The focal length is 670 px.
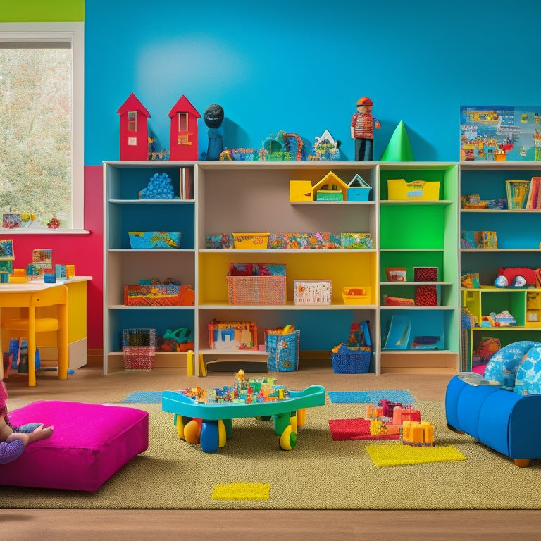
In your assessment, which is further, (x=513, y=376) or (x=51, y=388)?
(x=51, y=388)

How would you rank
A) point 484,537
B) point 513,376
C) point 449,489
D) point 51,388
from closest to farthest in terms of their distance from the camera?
point 484,537 < point 449,489 < point 513,376 < point 51,388

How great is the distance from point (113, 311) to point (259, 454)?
281 cm

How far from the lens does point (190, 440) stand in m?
3.42

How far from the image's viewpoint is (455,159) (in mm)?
5914

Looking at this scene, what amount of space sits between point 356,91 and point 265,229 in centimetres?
146

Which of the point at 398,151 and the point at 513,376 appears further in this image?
the point at 398,151

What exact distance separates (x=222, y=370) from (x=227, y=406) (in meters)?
2.52

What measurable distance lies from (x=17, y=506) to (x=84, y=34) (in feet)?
14.9

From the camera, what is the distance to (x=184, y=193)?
5.59 meters

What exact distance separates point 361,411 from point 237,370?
5.76 feet

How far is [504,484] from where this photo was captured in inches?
110

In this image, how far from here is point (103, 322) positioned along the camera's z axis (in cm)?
580

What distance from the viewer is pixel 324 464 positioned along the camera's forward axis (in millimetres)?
3104

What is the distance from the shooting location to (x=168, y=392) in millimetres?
3523

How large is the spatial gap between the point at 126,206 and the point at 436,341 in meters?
3.01

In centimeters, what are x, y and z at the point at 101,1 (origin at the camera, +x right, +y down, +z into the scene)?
(-150, -238, 594)

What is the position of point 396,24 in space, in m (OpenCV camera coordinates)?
(1.12, -2.18, 5.93)

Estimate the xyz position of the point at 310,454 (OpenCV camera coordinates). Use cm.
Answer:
(19, 90, 326)

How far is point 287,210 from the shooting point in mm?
5984

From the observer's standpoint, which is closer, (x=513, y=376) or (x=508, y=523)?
(x=508, y=523)

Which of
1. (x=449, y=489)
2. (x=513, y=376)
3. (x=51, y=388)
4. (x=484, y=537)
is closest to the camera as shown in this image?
(x=484, y=537)

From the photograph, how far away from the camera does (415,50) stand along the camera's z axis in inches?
233
